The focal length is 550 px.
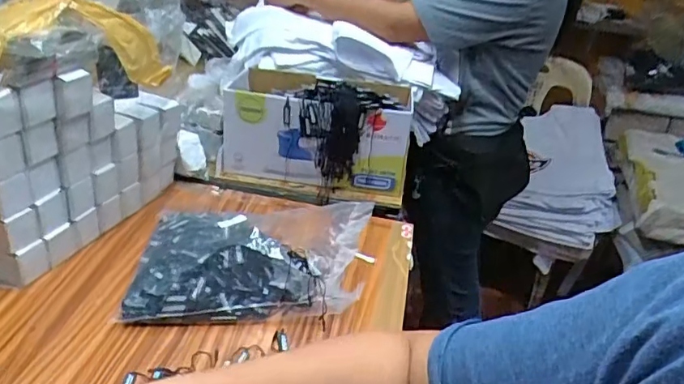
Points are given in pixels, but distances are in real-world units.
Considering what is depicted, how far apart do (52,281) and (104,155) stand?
15.7 cm

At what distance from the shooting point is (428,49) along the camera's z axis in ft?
3.382

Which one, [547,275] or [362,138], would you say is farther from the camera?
[547,275]

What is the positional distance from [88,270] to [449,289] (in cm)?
81.9

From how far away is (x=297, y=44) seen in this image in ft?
3.133

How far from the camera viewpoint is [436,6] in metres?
0.919

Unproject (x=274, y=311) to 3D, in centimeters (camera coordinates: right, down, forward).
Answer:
(-7.4, 13.1, 60.8)

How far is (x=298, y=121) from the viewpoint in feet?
2.596

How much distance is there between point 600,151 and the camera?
78.72 inches

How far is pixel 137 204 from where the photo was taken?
2.438ft

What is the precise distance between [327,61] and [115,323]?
58.2 centimetres

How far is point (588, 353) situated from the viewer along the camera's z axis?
252 mm

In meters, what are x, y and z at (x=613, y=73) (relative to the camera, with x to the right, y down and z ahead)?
(1.063, -0.464, 2.161)

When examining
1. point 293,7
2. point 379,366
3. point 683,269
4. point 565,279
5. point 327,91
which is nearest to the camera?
point 683,269

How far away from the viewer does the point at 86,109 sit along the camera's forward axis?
61.2cm

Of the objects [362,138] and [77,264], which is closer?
[77,264]

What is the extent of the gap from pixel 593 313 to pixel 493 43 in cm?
76.3

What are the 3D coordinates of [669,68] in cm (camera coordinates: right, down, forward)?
(116.1, -43.8, 195.8)

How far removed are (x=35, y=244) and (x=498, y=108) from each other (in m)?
0.843

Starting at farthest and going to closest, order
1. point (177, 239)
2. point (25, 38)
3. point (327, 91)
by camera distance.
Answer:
point (327, 91)
point (177, 239)
point (25, 38)

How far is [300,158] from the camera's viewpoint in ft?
2.707

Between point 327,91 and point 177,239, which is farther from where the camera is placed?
point 327,91

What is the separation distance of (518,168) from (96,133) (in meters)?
0.795
